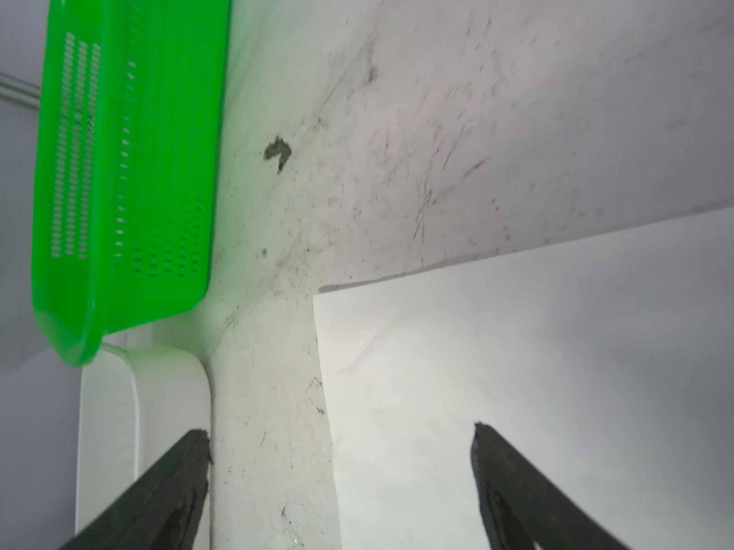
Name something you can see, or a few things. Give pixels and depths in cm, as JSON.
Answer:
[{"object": "paper napkin", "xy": [569, 381], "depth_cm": 13.0}]

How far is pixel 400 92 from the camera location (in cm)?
17.4

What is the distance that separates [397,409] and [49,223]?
16.60 inches

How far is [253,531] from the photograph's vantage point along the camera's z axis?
234mm

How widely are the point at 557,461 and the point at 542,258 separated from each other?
7.5 centimetres

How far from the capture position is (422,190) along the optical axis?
165mm

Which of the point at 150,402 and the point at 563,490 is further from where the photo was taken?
the point at 150,402

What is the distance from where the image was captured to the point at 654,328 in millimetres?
118

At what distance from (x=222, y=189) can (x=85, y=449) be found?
0.941 feet

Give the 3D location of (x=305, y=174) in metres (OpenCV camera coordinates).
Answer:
(-0.044, -0.067, 0.213)

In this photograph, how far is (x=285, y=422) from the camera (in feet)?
0.710

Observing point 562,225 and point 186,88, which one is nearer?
point 562,225

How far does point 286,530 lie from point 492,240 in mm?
224

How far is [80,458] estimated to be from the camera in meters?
0.288

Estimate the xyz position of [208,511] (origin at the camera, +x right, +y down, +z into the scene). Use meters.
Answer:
(-0.139, 0.193, 0.261)

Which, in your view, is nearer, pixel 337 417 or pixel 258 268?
pixel 337 417

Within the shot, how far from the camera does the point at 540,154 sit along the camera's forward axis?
0.138 meters

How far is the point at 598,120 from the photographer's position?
0.418ft
